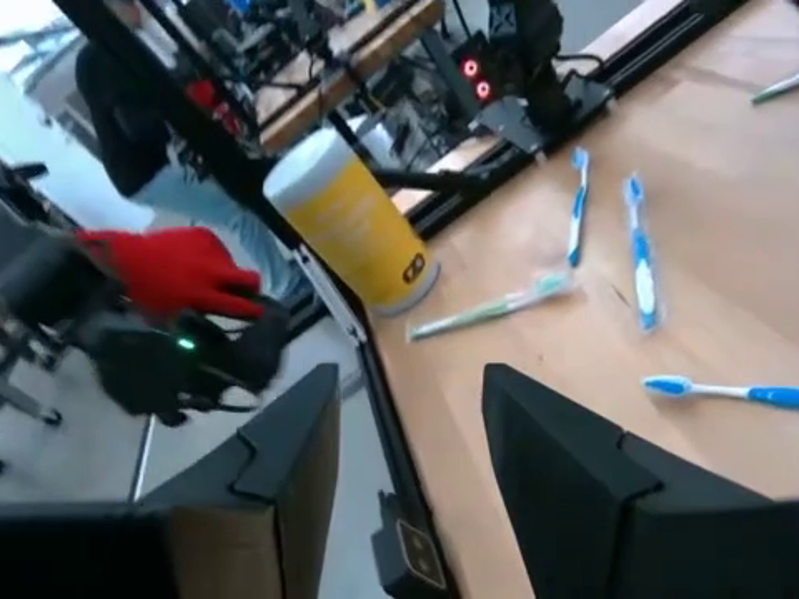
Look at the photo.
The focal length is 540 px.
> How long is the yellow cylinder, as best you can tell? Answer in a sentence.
Measured end to end, the yellow cylinder is approximately 227 mm.
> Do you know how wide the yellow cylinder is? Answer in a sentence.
Edge to edge, the yellow cylinder spans 103 mm.
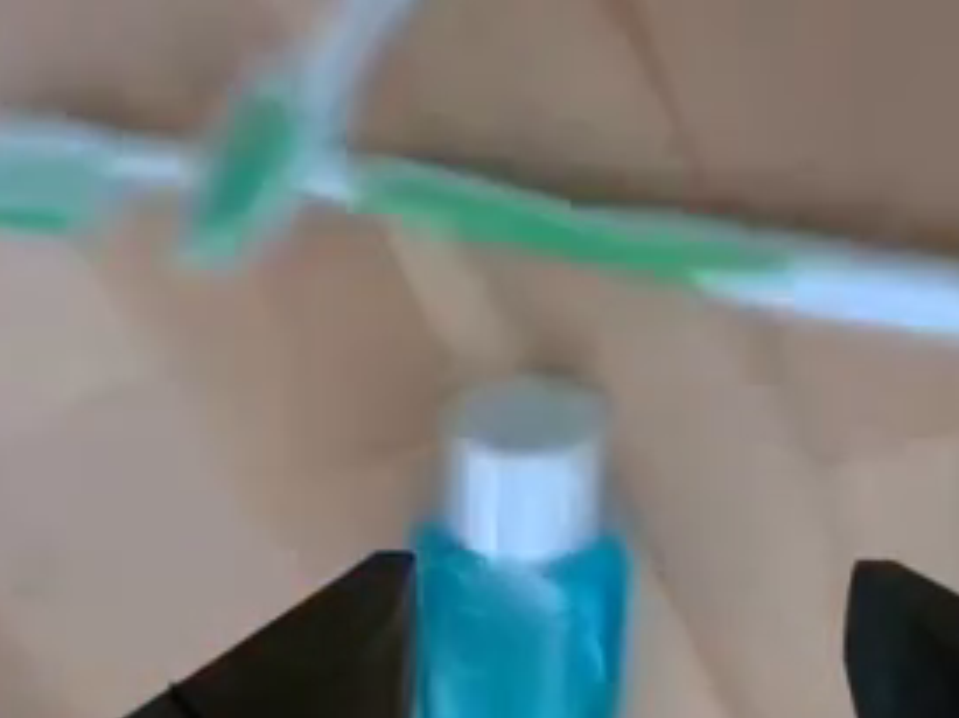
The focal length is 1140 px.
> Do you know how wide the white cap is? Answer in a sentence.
Edge to edge, the white cap spans 22 mm.
